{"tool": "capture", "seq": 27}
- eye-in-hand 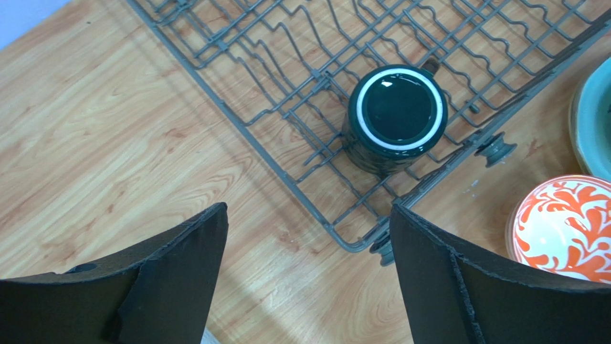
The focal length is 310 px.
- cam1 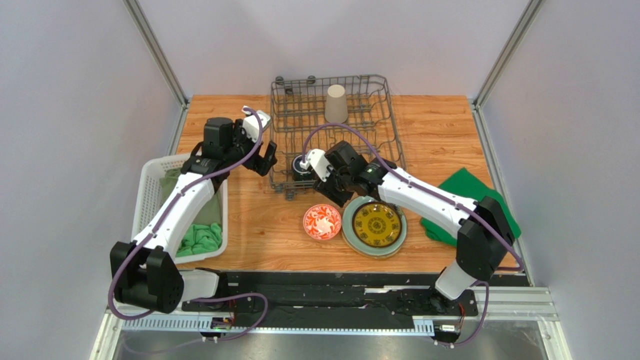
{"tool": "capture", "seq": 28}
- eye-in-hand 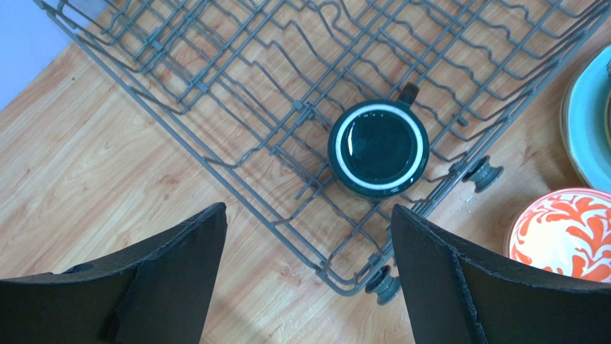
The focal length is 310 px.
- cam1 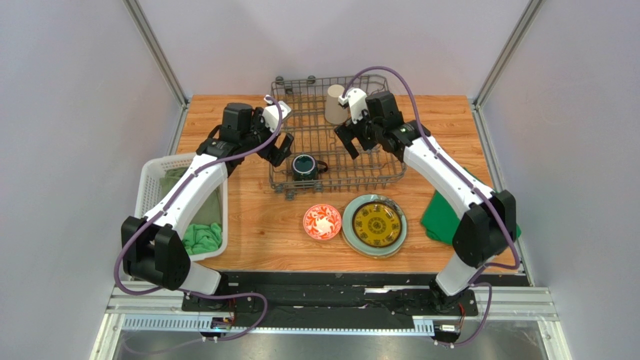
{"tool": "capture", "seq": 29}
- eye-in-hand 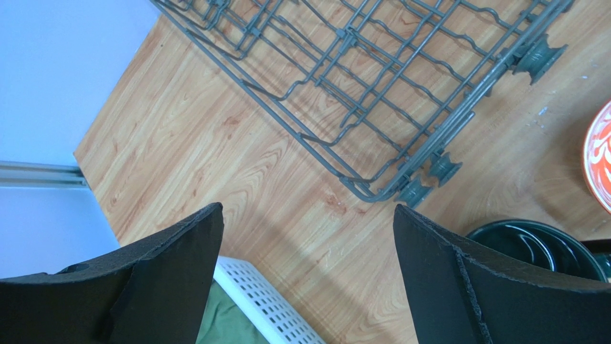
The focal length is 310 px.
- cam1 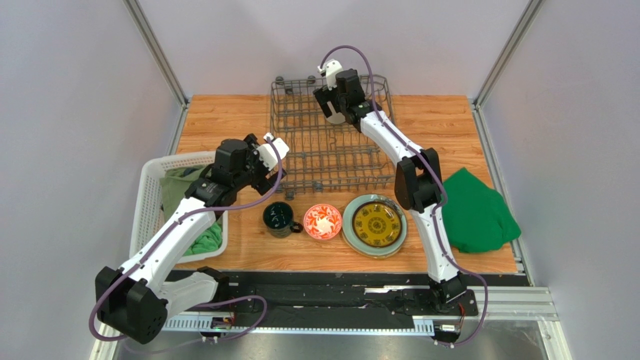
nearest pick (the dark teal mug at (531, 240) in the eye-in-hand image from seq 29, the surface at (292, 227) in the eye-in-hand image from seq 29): The dark teal mug at (531, 240) in the eye-in-hand image from seq 29
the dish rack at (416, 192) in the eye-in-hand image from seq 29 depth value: 226 mm
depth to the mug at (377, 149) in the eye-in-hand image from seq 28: 252 mm
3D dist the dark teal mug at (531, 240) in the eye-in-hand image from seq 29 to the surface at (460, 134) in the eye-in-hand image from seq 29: 109 mm
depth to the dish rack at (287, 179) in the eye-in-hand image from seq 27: 329 mm
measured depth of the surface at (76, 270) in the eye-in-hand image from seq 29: 71 mm
